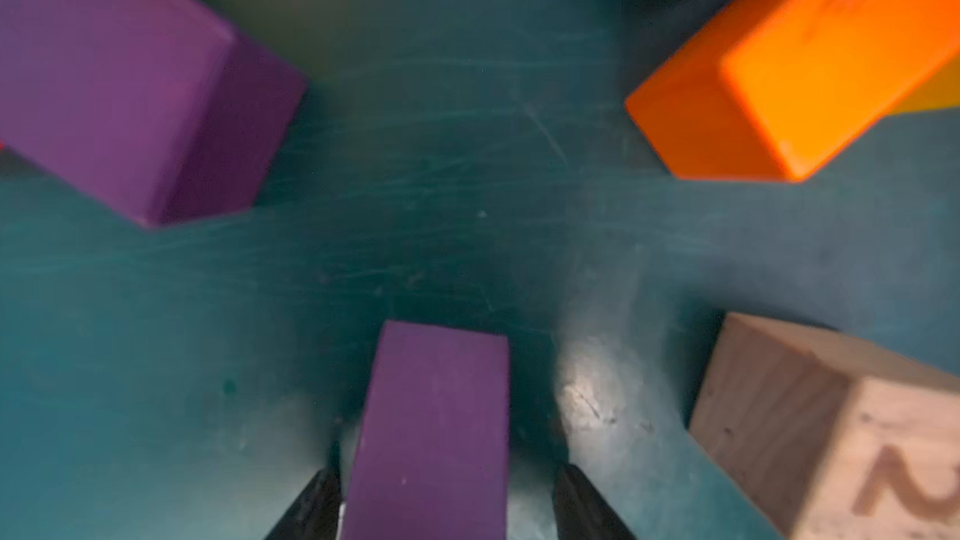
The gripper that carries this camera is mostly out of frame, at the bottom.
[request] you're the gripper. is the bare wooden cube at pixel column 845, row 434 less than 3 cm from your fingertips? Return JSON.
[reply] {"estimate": false}
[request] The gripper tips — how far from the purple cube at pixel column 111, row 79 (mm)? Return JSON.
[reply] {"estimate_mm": 98}
